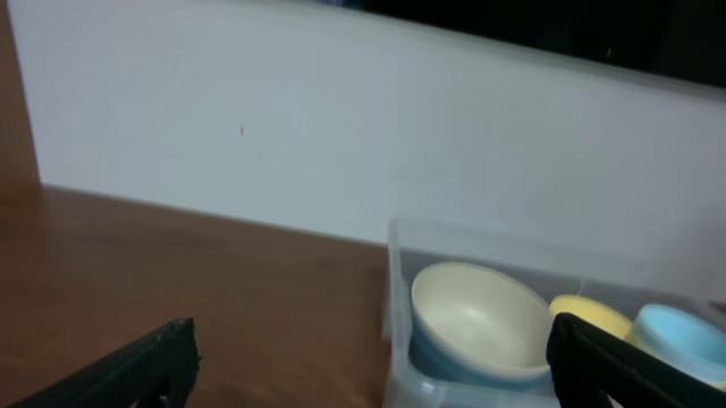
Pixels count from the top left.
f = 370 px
**Question:** vertical offset, wrist-cam image, gripper line to the light blue cup seen at <684, 338>
**Answer:** Down by 7.8 in

**Question:** If I wanted my jaws lined up with the light blue cup seen at <684, 338>, how far would I slide sideways?
**Answer:** Right by 12.1 in

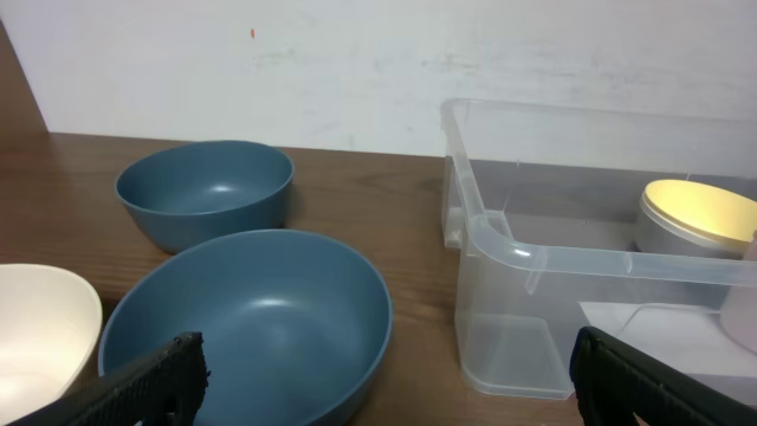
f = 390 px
**Question:** If I wanted my jaws lined up with the blue bowl seen at <204, 191>, how far would I slide sideways?
**Answer:** Left by 8.4 in

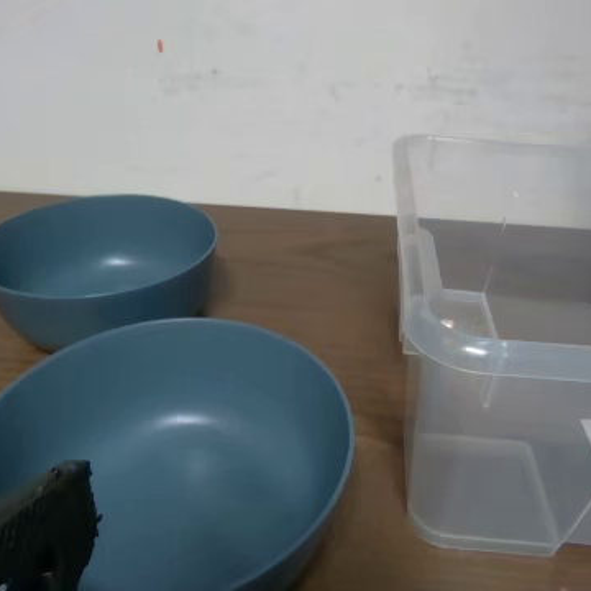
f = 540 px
**Question:** If I wanted my jaws lined up with the blue bowl seen at <92, 265>, how far would I slide sideways?
**Answer:** Left by 8.4 in

